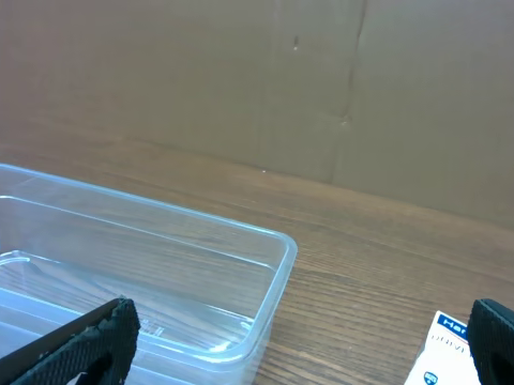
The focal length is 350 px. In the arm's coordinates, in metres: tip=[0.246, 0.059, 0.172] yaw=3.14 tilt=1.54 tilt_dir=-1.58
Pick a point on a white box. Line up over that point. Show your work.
White box: at (450, 353)
Spot straight below the gripper: below the image
Error right in the image ≈ 0.143 m
Error up in the image ≈ 0.121 m
Image right, in the arm's axes = (cos(yaw), sin(yaw)) = (cos(3.14), sin(3.14)) = (-1.000, 0.002)
Image up, in the arm's axes = (-sin(yaw), cos(yaw)) = (-0.002, -1.000)
Move = error right × image right + error up × image up = 0.143 × (-1.000, 0.002) + 0.121 × (-0.002, -1.000) = (-0.143, -0.121) m
New position = tip + move = (0.246, 0.059) + (-0.143, -0.121) = (0.103, -0.062) m
Distance to move = √((-0.143)² + (-0.121)²) = 0.187 m
Lined up before the move (within 0.02 m)? 0.187 ≥ 0.02, so no
